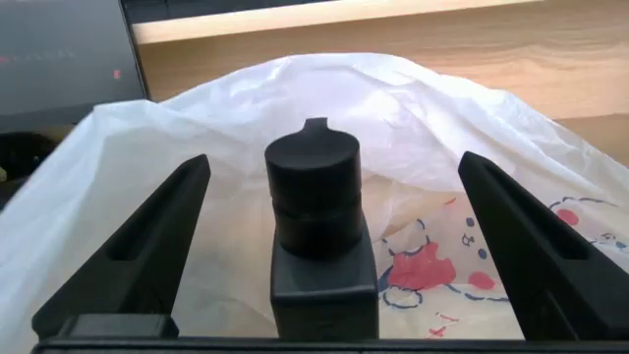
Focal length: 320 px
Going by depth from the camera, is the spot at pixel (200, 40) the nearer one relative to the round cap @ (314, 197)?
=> No
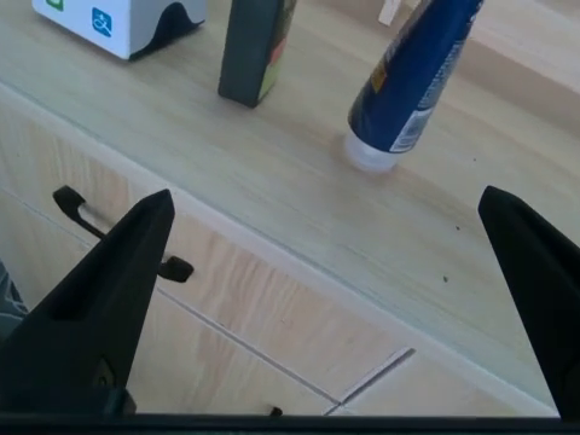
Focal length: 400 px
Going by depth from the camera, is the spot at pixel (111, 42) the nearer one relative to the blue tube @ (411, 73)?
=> No
